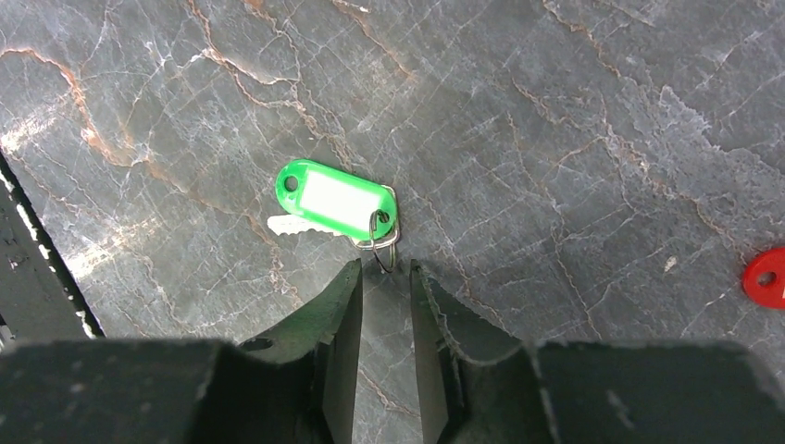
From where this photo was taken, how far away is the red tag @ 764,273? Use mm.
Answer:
134 millimetres
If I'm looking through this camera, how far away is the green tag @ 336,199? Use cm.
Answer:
15.0 centimetres
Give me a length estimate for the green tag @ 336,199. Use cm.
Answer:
4.9 centimetres
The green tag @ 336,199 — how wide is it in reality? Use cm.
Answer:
2.1 centimetres
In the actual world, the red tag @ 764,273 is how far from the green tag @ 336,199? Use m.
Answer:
0.150 metres
